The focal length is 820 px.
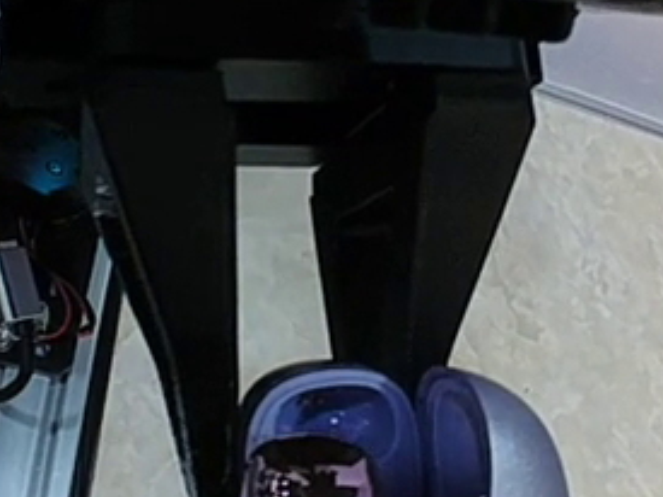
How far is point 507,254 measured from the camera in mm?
499

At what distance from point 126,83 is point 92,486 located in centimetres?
28.9

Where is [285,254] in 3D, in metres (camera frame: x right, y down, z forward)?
(-0.025, 0.003, 0.442)

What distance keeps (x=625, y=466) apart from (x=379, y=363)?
1.284 ft

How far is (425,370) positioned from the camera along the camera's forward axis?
13.4 cm

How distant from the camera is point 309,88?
13.1 cm

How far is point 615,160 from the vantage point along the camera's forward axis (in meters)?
0.57

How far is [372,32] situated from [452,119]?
1.8cm

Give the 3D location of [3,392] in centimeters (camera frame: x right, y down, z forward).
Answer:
(-12.9, 5.9, 30.6)

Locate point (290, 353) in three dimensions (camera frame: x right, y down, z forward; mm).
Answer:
(-21, 54, 421)

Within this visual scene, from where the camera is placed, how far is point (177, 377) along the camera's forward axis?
124mm

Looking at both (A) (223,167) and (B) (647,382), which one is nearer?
(A) (223,167)

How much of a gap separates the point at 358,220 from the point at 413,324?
30 mm

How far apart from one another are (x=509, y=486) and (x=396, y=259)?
0.144ft

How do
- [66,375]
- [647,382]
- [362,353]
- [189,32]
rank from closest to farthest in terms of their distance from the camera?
1. [189,32]
2. [362,353]
3. [66,375]
4. [647,382]

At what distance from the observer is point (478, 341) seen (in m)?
0.47

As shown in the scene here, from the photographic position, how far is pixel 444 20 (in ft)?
0.42

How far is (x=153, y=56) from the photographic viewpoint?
11.2 centimetres

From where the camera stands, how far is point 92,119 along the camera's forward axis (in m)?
0.11

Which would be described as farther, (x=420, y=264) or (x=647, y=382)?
(x=647, y=382)

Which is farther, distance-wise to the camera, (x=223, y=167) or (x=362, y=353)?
(x=362, y=353)

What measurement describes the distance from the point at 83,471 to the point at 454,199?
0.936 ft

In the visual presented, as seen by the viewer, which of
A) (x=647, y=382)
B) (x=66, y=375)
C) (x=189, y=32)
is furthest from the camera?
(x=647, y=382)
